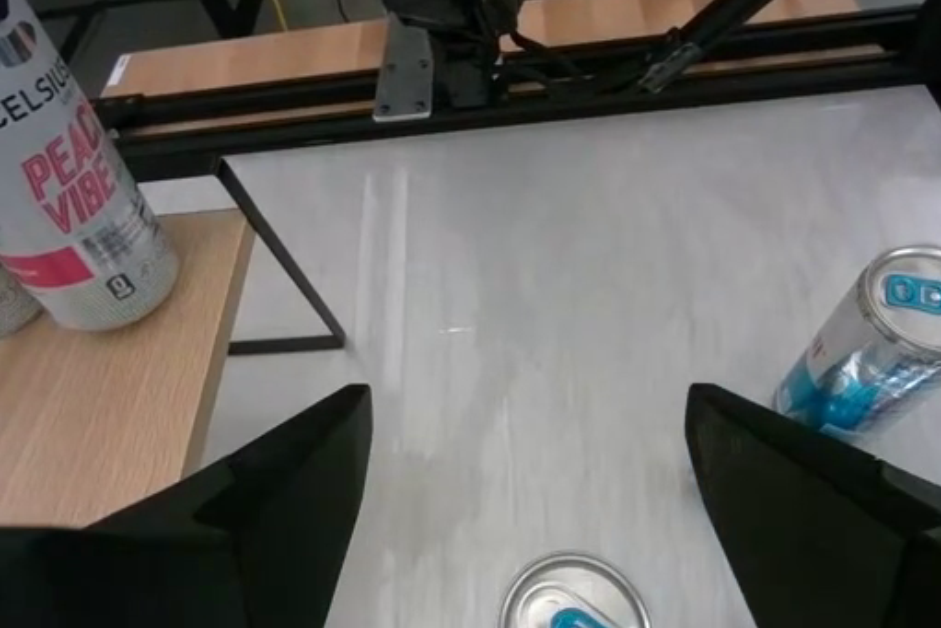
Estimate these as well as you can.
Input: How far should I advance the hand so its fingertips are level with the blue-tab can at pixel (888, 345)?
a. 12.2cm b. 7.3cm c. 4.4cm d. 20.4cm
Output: a
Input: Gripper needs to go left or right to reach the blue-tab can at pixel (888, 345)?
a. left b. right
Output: b
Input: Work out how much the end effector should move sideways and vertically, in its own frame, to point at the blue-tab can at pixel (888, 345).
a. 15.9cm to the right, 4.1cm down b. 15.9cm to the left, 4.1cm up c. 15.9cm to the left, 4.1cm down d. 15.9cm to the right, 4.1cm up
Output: a
